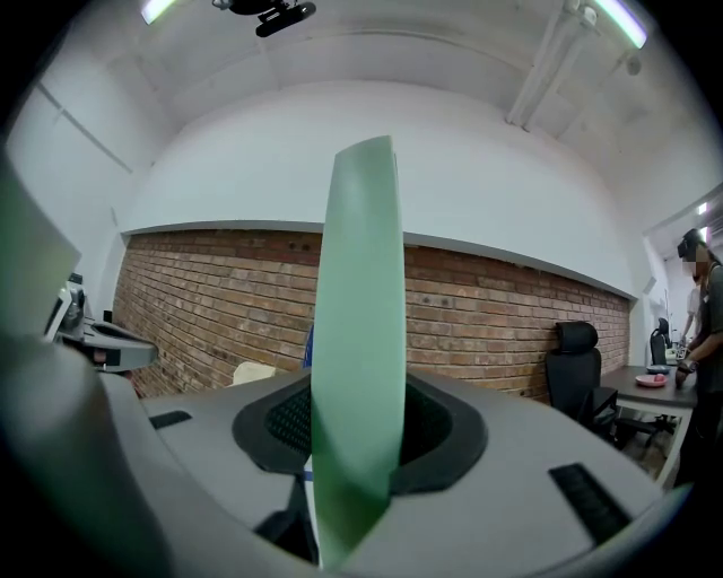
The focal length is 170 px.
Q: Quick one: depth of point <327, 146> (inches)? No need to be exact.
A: 28 in
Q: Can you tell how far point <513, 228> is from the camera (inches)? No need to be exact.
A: 24 in
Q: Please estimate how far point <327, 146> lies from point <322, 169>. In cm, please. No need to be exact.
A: 18 cm
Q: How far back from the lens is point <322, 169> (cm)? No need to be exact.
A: 67 cm
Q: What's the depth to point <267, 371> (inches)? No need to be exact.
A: 19 in
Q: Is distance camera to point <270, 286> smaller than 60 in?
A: yes
